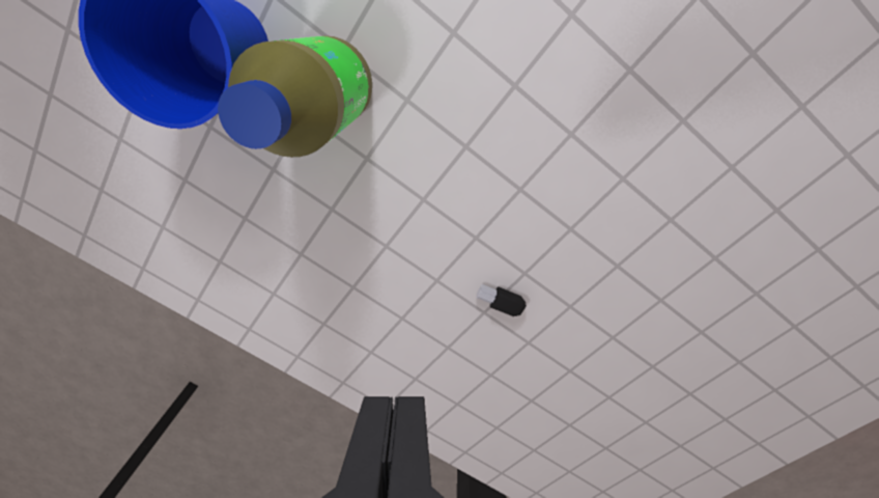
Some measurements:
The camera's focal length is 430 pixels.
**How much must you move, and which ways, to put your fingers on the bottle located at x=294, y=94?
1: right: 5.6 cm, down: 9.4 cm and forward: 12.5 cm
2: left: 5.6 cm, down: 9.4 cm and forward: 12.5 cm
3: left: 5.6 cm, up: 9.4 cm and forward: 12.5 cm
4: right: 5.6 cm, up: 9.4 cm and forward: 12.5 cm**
3

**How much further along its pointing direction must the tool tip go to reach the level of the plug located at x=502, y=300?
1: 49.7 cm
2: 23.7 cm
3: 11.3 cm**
2

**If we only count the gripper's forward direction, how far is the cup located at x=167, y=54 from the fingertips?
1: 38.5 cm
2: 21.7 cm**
2

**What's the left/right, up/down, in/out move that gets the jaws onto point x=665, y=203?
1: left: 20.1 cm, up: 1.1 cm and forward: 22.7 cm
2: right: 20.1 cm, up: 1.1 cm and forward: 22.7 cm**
2

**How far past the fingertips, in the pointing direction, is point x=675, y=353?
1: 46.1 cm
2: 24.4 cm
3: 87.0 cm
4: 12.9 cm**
2

